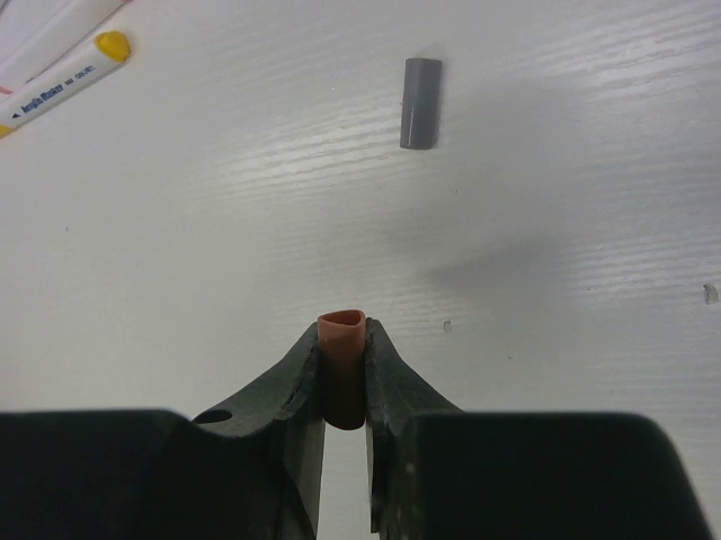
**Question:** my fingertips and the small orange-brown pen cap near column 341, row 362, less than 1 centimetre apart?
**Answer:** nope

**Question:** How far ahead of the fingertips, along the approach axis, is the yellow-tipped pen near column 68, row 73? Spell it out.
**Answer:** twelve centimetres

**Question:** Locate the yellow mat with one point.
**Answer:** not in frame

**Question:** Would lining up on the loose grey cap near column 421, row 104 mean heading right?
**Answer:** yep

